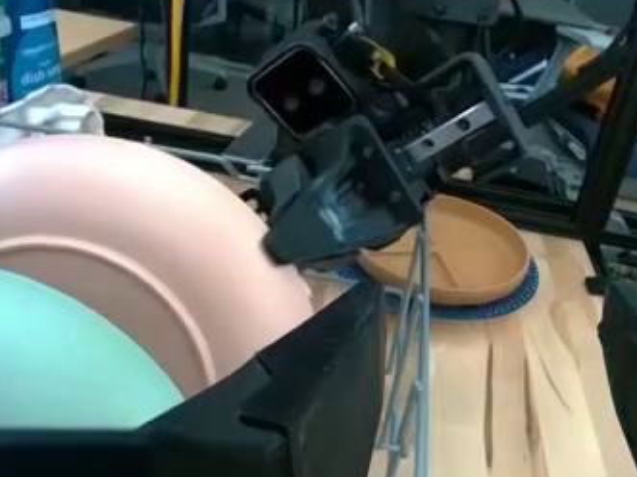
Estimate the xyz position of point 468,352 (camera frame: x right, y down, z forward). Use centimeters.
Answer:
(13.0, 9.9, 52.8)

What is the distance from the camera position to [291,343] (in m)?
0.083

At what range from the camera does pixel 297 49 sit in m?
0.313

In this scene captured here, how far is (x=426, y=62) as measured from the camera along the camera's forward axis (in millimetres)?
349

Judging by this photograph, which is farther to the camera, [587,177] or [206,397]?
[587,177]

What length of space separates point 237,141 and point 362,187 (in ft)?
1.736

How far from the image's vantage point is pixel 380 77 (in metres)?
0.320

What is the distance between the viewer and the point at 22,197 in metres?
0.260

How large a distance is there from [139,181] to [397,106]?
0.128 meters

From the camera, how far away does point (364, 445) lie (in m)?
0.091

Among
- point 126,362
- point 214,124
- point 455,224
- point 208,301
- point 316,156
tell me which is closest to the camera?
point 126,362

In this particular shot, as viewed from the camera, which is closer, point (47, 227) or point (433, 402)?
point (47, 227)

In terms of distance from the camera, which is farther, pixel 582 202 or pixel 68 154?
pixel 582 202

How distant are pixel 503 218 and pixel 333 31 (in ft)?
1.348

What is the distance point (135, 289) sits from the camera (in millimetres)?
255

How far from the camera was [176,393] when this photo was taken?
20.9cm

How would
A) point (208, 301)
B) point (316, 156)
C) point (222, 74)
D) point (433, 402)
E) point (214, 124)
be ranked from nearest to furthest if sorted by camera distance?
point (208, 301) → point (316, 156) → point (433, 402) → point (214, 124) → point (222, 74)

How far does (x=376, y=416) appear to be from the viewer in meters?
0.096

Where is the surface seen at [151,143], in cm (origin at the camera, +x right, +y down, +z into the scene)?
(-20.2, -11.9, 80.7)

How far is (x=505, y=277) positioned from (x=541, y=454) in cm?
20.2

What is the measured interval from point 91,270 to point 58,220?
2.3 cm

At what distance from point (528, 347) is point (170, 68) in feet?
2.573

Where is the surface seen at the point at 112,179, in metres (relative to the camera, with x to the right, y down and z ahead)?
(-0.079, -0.024, 0.260)
